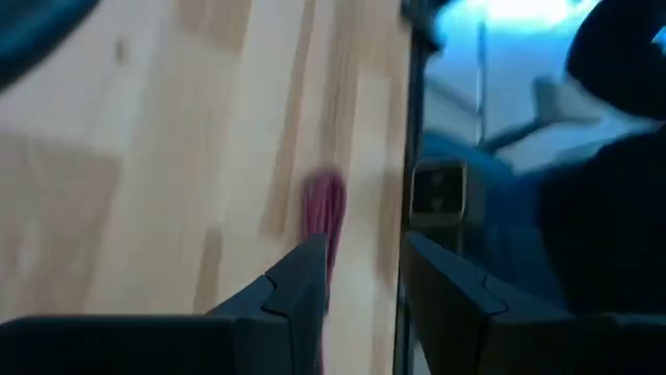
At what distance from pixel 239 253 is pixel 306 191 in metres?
0.056

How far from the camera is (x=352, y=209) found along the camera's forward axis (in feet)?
0.762

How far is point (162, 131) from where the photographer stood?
0.550 feet

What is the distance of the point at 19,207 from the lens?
0.434ft

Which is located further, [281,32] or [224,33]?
[281,32]

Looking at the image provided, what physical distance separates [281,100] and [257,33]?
1.70 inches

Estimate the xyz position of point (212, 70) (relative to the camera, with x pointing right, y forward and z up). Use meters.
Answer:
(-0.068, 0.187, 0.067)

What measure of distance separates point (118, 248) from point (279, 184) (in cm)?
8.8

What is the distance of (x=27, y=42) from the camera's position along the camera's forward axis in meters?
0.141

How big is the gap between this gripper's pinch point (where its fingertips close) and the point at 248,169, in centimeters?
10.7

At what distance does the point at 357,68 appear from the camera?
0.255m

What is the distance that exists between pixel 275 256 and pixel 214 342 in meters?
0.162

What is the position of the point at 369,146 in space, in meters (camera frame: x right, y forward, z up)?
(0.026, 0.251, 0.033)

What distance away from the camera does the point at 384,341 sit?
9.18 inches

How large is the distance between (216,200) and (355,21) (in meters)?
0.177

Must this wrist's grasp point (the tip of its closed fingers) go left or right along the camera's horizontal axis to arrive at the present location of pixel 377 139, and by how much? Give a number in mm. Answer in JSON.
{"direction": "right", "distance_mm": 22}

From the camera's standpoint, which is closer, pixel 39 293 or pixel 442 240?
pixel 39 293

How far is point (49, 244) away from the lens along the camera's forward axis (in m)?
0.136

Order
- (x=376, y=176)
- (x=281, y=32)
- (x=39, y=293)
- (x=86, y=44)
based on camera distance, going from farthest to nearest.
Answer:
(x=376, y=176)
(x=281, y=32)
(x=86, y=44)
(x=39, y=293)

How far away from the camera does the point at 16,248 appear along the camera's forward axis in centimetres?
13.0

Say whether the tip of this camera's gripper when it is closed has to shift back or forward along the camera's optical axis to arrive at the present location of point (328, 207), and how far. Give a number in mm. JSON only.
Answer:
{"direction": "forward", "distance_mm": 107}

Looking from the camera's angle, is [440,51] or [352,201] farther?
[440,51]

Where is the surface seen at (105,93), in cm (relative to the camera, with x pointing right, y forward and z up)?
(-10.7, 15.5, 4.5)

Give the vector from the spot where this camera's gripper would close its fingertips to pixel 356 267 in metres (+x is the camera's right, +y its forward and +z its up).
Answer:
(0.004, 0.118, -0.032)

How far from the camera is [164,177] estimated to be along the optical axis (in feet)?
0.543

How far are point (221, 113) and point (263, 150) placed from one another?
3.1 centimetres

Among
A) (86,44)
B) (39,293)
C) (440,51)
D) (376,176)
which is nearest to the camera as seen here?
(39,293)
